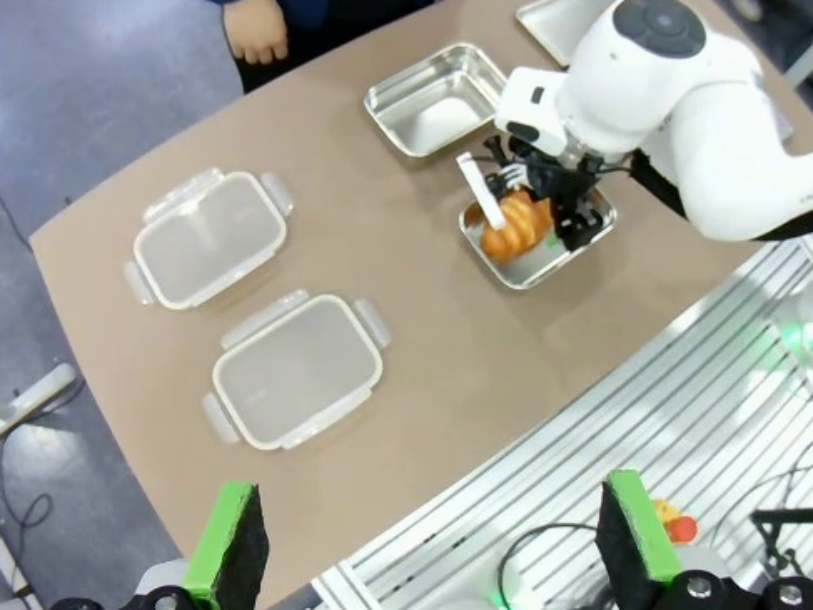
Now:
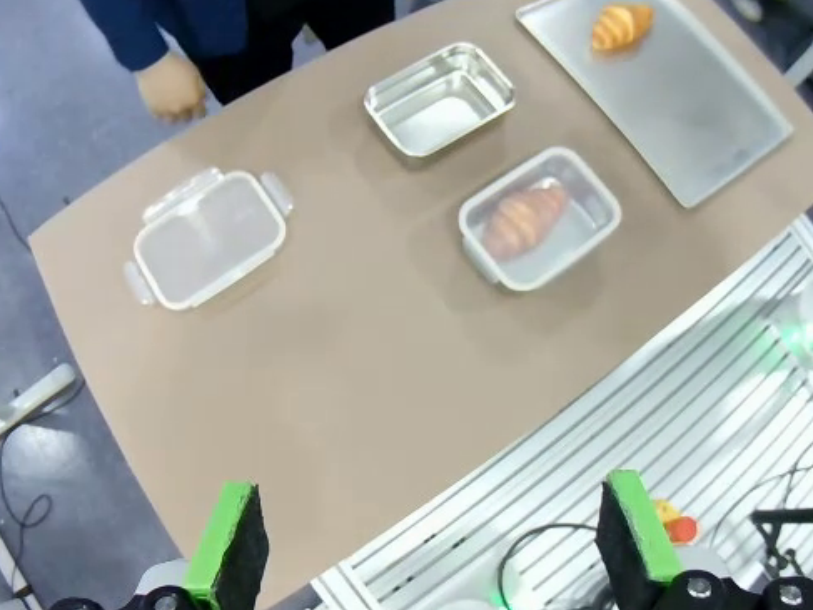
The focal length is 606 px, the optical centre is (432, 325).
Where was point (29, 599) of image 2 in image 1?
[29, 598]
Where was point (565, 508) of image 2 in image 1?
[565, 508]
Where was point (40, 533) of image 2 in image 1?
[41, 533]
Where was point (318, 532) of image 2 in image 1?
[318, 531]
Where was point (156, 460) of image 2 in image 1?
[156, 459]
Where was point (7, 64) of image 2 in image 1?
[8, 64]
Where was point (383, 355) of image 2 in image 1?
[383, 354]
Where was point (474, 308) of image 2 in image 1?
[475, 308]
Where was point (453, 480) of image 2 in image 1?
[453, 479]
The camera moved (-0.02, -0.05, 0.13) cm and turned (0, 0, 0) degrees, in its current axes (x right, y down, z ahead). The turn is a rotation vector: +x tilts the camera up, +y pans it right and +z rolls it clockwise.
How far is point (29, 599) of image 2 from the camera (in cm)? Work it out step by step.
Match in image 1: (29, 598)
Lens distortion: too large to triangulate
Estimated depth ≈ 131.7 cm
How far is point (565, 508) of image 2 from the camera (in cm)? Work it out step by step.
Match in image 1: (565, 508)
Lens distortion: too large to triangulate
Estimated depth ≈ 82.9 cm
